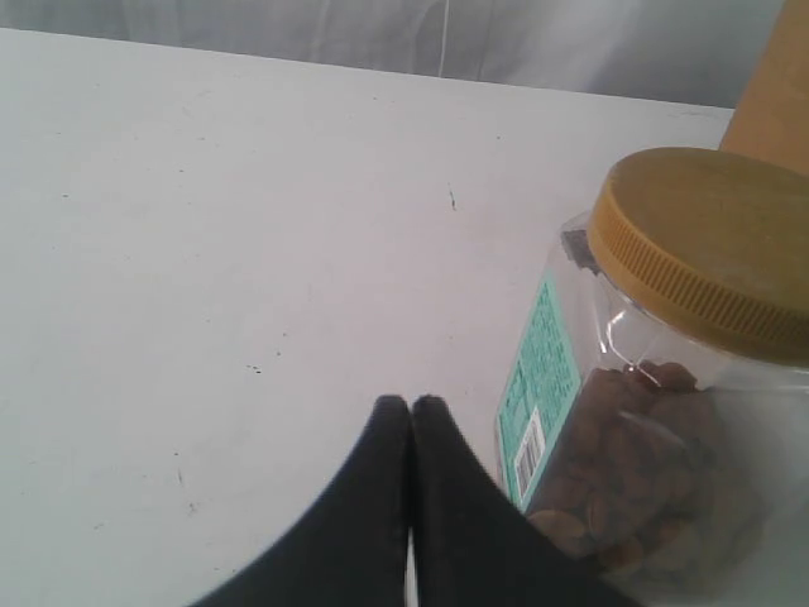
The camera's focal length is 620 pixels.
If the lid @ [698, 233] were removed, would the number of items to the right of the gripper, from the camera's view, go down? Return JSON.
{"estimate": "yes"}
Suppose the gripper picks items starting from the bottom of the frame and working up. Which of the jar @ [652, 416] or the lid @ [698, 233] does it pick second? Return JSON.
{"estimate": "the lid"}
